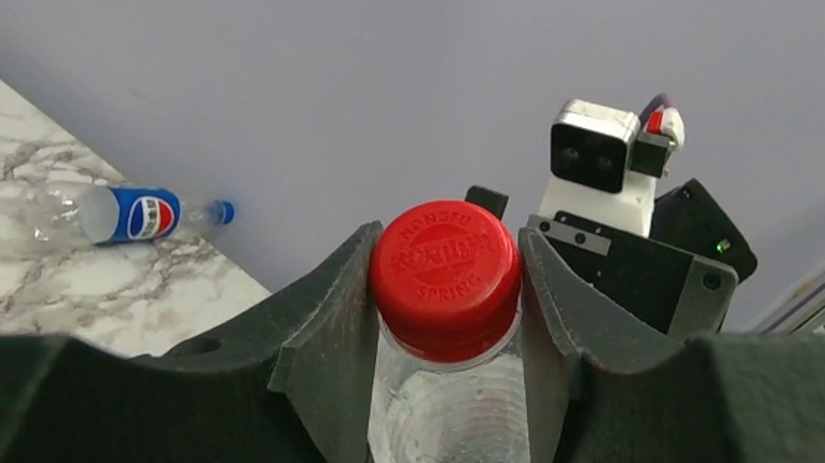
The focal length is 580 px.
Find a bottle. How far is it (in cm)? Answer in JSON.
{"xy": [53, 217], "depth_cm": 57.8}
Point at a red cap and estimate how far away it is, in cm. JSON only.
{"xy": [444, 263], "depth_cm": 12.1}
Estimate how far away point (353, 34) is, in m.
0.667
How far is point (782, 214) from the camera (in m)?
0.691
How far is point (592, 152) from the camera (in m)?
0.295
